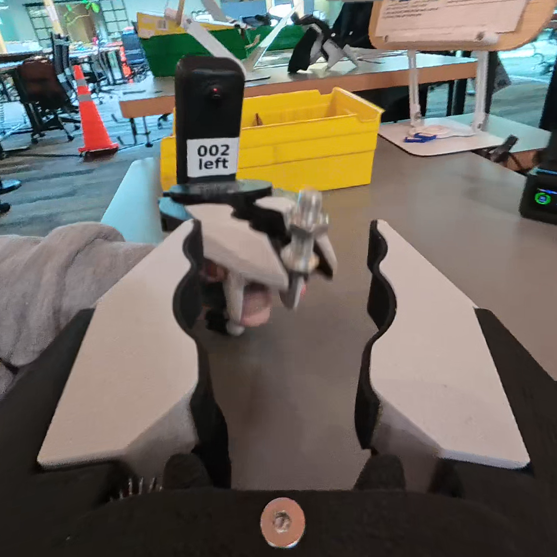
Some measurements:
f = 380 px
the bolt at pixel column 303, row 244 vs the yellow bin at pixel column 299, row 140 nearer camera: The bolt
range to pixel column 69, row 540: 5 cm
pixel column 549, row 68 depth from viewpoint: 421 cm
